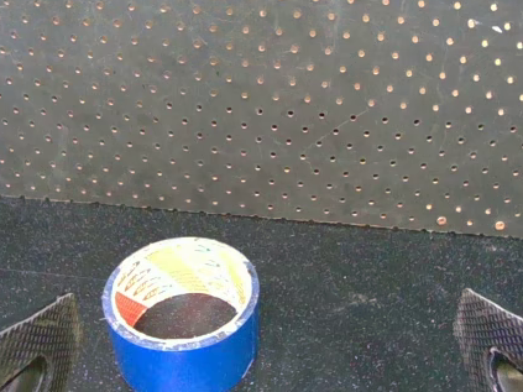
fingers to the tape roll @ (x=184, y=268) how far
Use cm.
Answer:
Around 19.1 cm, I'd say.
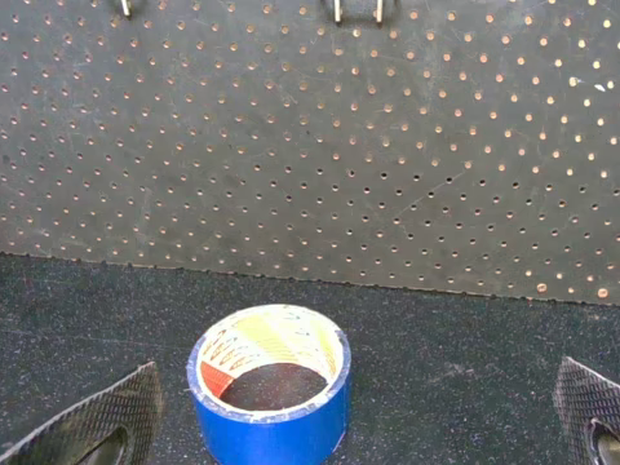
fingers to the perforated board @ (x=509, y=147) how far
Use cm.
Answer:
Around 25.9 cm, I'd say.
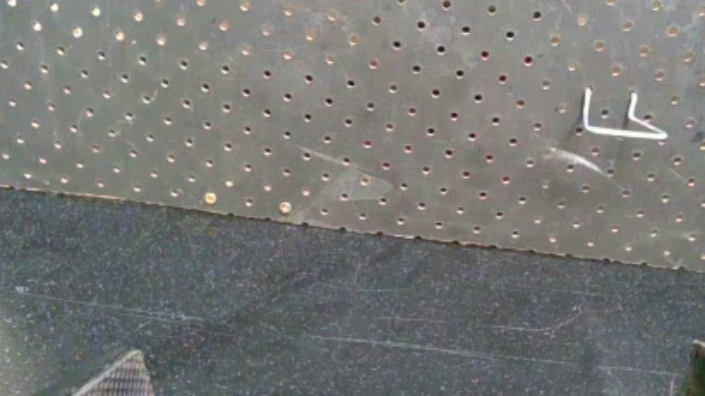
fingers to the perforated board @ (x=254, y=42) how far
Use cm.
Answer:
Around 27.9 cm, I'd say.
